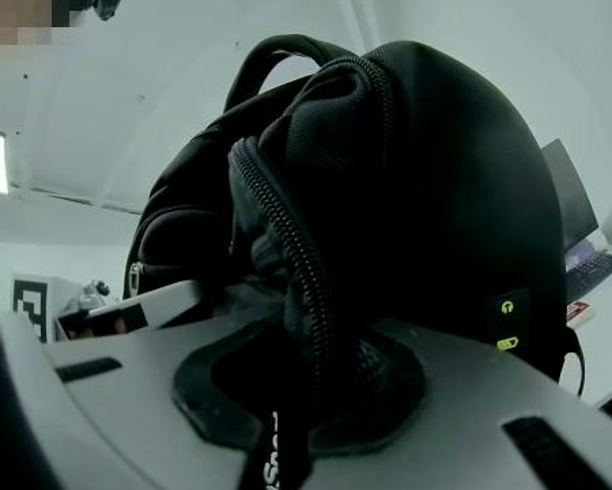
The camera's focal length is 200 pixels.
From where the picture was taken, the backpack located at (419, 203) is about 0.09 m away.
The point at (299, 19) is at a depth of 1.27 m.
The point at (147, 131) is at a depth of 2.02 m.
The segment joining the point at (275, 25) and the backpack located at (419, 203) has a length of 2.40 m.
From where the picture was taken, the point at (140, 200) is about 3.45 m away.
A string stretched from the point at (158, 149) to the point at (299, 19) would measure 2.53 m.
